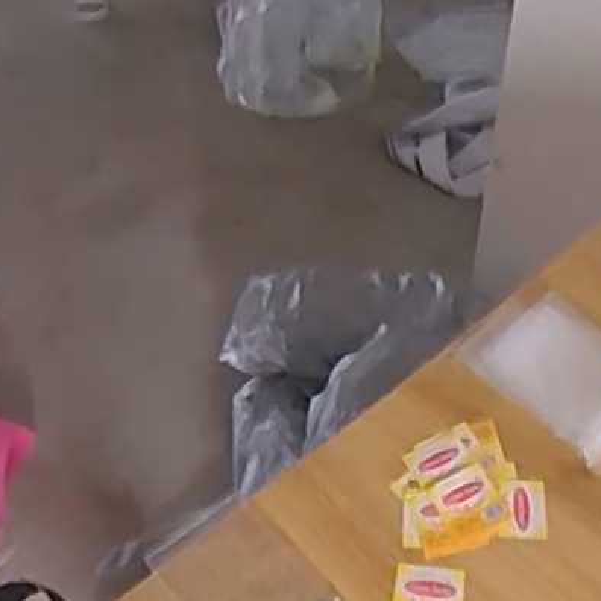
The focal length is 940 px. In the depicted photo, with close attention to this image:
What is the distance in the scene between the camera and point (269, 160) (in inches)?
64.76

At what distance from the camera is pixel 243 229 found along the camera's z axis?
1586mm

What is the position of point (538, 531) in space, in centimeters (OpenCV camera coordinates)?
(14.3, 13.8, 56.0)

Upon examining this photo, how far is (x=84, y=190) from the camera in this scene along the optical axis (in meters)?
1.576

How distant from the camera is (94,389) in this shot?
4.192 ft

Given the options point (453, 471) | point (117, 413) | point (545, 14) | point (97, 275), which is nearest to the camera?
point (453, 471)

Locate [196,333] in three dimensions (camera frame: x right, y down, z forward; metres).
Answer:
(-0.140, 0.043, 1.312)

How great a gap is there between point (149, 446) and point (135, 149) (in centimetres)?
60.0

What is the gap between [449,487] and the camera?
582mm

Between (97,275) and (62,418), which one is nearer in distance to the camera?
(62,418)

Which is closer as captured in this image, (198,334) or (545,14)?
(545,14)

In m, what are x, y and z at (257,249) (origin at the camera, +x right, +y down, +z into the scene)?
(-0.069, -0.085, 1.557)

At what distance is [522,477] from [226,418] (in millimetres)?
722

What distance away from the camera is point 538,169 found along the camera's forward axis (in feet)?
3.426

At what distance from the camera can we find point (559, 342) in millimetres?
634

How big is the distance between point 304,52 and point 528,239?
76.6cm

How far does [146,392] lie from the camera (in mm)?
1263

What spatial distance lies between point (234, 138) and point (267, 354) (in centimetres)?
59.3

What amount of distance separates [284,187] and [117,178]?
0.279 m

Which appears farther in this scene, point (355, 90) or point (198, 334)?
point (355, 90)

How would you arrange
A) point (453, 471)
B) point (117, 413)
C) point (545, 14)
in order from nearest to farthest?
point (453, 471), point (545, 14), point (117, 413)

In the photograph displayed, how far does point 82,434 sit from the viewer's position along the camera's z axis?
4.097 ft

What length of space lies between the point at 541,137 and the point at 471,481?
1.848ft
